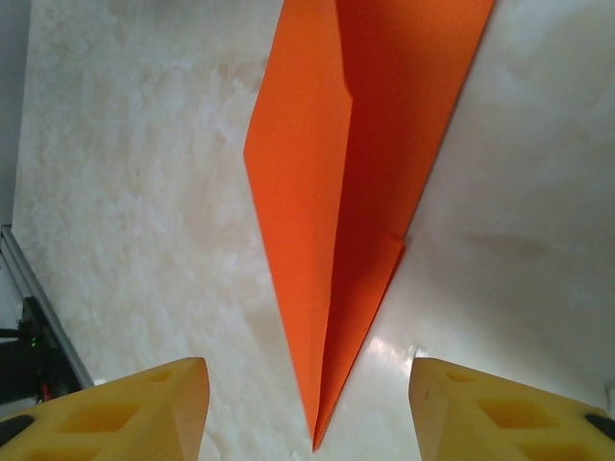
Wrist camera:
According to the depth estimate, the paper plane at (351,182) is 0.138 meters from the camera.
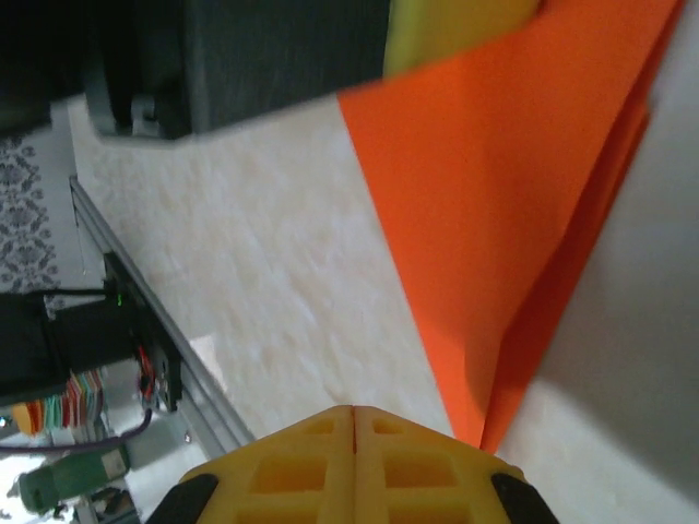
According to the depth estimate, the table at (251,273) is 0.208 meters from the camera.
